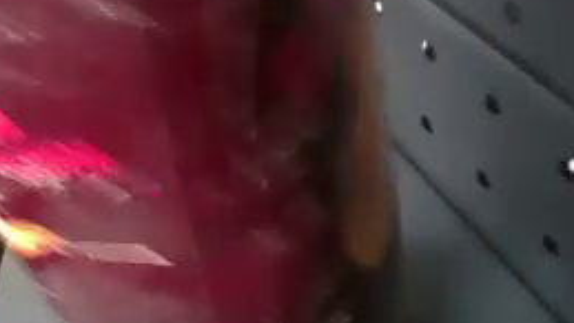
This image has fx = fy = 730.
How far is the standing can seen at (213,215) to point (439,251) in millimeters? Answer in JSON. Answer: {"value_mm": 126}
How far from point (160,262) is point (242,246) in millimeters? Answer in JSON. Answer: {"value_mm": 11}
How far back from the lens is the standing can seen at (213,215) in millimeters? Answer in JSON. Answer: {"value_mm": 95}
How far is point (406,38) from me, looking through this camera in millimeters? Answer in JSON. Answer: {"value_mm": 208}
